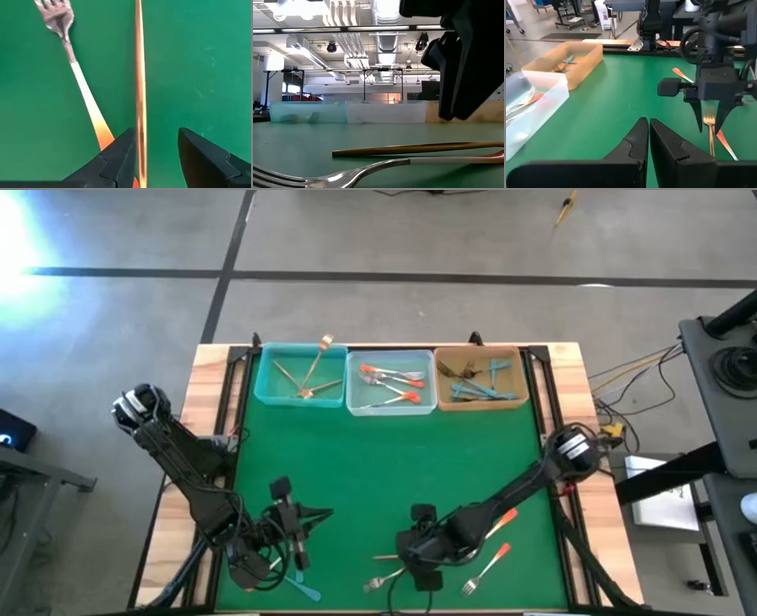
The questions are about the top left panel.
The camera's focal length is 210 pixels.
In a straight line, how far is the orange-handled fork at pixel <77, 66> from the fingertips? 7.4 centimeters
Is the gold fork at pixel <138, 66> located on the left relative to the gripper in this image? yes
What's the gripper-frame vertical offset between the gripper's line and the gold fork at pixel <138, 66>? 3.1 centimeters up
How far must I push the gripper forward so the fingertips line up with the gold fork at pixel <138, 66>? 3.9 centimeters
